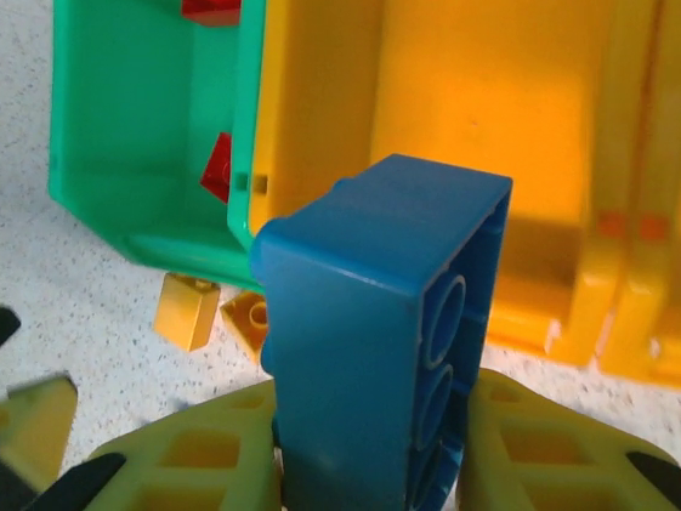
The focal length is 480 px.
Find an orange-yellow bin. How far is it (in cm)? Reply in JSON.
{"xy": [482, 49], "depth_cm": 20.9}
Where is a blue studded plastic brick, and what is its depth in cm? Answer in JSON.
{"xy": [375, 274], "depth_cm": 5.1}
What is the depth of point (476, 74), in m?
0.211
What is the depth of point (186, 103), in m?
0.281
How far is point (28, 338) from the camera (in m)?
0.372
